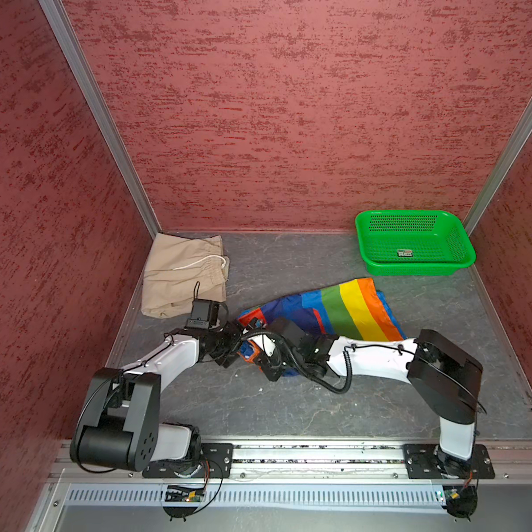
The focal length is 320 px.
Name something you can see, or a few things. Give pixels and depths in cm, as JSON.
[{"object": "green plastic basket", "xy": [432, 243], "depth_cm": 121.2}]
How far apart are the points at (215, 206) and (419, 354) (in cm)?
90.0
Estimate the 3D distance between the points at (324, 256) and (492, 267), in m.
0.583
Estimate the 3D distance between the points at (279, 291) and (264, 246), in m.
0.217
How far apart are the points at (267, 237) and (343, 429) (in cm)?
70.7
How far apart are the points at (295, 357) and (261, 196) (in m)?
0.645
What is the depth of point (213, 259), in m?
1.099
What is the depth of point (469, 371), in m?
0.508
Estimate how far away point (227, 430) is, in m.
0.797
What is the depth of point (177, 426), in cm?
63.1
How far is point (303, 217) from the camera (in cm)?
121.5
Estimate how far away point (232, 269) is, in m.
1.123
